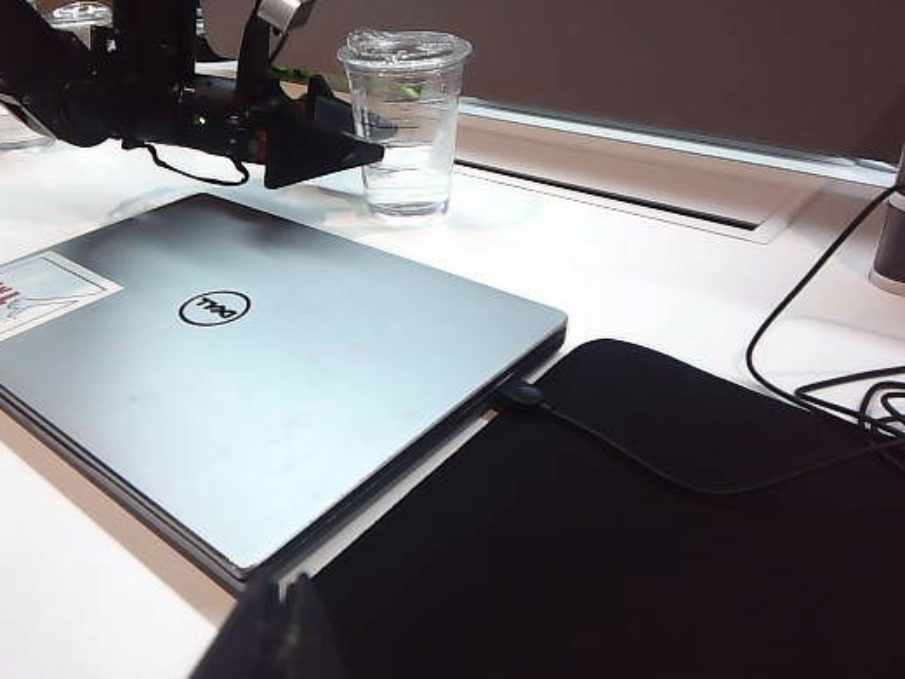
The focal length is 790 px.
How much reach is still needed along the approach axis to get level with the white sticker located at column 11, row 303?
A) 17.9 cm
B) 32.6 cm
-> B
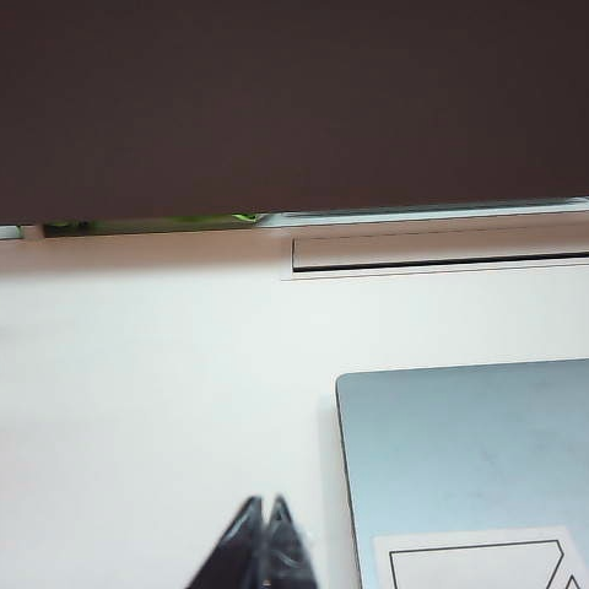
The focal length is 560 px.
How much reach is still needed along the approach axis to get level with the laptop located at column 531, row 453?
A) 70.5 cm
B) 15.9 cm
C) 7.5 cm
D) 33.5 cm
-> B
